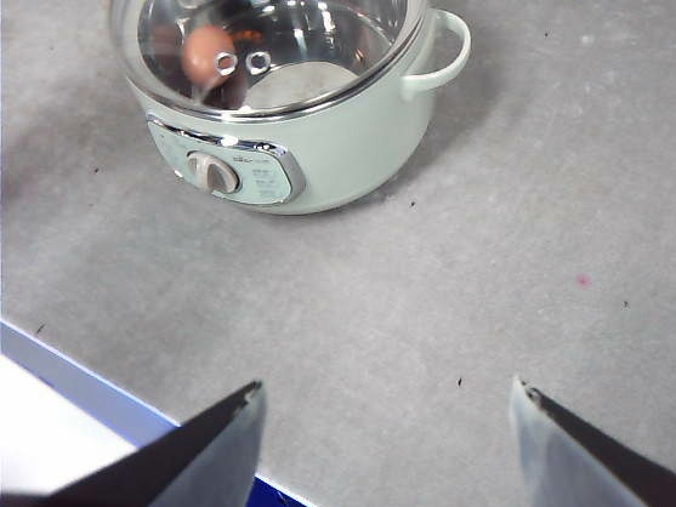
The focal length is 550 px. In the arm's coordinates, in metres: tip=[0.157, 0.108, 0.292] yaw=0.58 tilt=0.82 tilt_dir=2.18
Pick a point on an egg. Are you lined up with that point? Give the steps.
Egg: pixel (206, 50)
Spot straight below the gripper: (406, 500)
Offset right in the picture ~ -0.163 m
Offset up in the picture ~ 0.337 m
Picture right, in the arm's axes = (cos(yaw), sin(yaw)) = (cos(0.58), sin(0.58)) = (0.836, 0.548)
Picture up, in the arm's axes = (-sin(yaw), cos(yaw)) = (-0.548, 0.836)
Move = offset right * picture right + offset up * picture up = -0.163 * (0.836, 0.548) + 0.337 * (-0.548, 0.836) = (-0.321, 0.192) m
New position = tip + move = (0.157, 0.108) + (-0.321, 0.192) = (-0.164, 0.300) m
Length of the move = sqrt((-0.321)**2 + 0.192**2) = 0.374 m
Lined up (within 0.02 m)? 0.374 >= 0.02, so no
